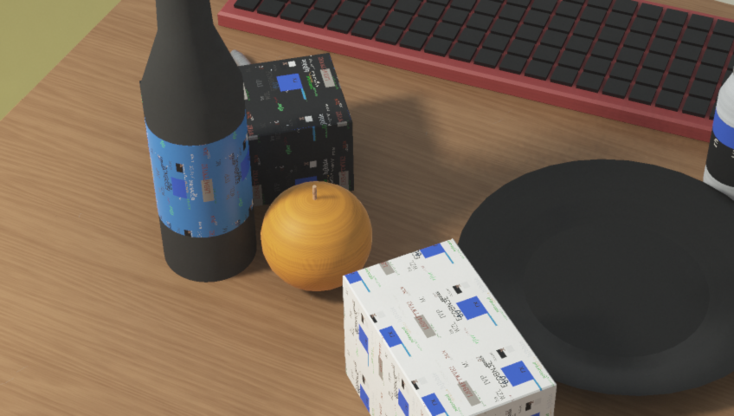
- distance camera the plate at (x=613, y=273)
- 99.7cm
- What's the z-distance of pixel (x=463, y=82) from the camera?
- 113.8cm
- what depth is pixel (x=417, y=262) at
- 89.4cm
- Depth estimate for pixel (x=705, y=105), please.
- 109.5cm
